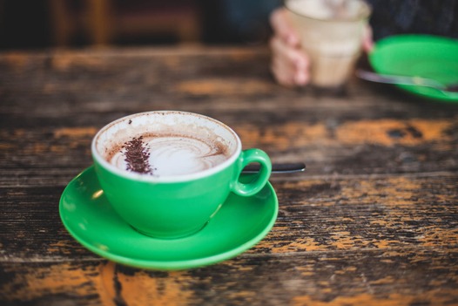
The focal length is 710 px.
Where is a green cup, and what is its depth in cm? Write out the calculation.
Position in the image: (171, 170)
Edges: (95, 168), (269, 173)
Apparent size = sqrt((269 - 95)^2 + (173 - 168)^2) = 174 px
Physical size: about 11.8 cm
Depth = focal length * physical size / apparent size = 710 * 11.8 / 174 = 48.1 cm
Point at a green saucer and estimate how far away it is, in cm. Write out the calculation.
Position in the image: (164, 252)
Edges: (64, 224), (266, 233)
Apparent size = sqrt((266 - 64)^2 + (233 - 224)^2) = 202 px
Physical size: about 13.8 cm
Depth = focal length * physical size / apparent size = 710 * 13.8 / 202 = 48.5 cm
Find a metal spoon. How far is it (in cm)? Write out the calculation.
Position in the image: (277, 167)
Edges: (243, 169), (305, 166)
Apparent size = sqrt((305 - 243)^2 + (169 - 166)^2) = 62 px
Physical size: about 4.8 cm
Depth = focal length * physical size / apparent size = 710 * 4.8 / 62 = 55.0 cm
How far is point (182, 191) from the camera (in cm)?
44.9
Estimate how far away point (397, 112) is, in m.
0.73
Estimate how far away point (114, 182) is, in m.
0.45
